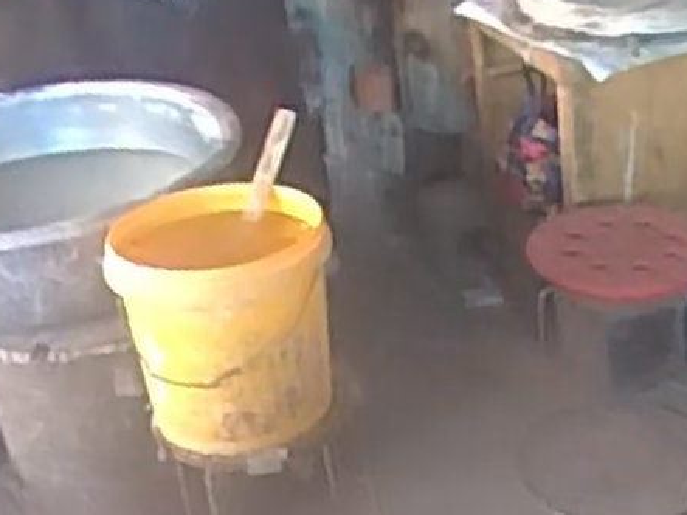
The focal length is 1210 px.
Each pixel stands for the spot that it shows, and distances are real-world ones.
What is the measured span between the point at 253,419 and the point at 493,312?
1166 millimetres

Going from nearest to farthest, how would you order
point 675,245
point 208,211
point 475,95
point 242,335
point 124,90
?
point 242,335
point 208,211
point 675,245
point 124,90
point 475,95

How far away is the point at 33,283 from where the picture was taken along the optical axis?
1.611 meters

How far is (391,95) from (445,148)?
17.1 cm

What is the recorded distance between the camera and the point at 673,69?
200.0cm

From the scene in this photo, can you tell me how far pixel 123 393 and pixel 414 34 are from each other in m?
1.063

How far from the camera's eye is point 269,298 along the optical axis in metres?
1.390

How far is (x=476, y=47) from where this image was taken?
2332 mm

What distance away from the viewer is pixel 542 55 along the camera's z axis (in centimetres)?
205.5

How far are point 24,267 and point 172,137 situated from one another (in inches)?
17.02

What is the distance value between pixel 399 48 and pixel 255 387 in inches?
49.82

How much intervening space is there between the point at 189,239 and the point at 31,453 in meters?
0.543

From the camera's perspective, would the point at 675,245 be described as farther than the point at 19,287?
Yes

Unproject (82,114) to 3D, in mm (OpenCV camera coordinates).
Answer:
(-400, -221, 1972)

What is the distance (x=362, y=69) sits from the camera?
2745 mm

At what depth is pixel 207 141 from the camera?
191.8 cm

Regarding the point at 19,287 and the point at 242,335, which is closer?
the point at 242,335

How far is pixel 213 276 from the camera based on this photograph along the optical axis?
1364 mm

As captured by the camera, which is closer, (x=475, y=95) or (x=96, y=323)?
(x=96, y=323)

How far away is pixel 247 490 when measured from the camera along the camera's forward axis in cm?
192.1

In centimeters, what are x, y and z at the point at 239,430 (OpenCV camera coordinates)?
(-12.5, 21.3, 150.3)

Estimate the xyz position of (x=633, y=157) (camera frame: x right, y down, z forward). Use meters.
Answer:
(0.521, -0.180, 2.139)

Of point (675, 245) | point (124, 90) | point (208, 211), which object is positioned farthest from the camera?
point (124, 90)
